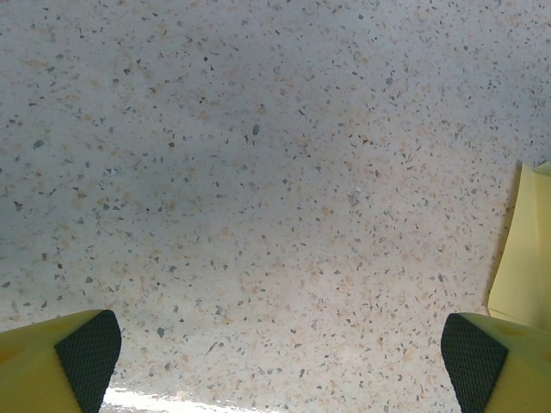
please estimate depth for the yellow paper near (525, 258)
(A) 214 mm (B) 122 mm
(A)
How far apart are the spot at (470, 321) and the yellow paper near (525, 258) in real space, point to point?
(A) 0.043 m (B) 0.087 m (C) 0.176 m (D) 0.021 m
(C)
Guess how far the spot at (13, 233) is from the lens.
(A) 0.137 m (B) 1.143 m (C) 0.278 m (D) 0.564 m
(A)
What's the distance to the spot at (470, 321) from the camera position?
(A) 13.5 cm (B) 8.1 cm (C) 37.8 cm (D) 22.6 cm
(B)
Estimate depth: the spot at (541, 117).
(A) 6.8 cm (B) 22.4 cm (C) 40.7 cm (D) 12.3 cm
(B)
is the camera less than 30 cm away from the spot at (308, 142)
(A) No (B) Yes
(B)
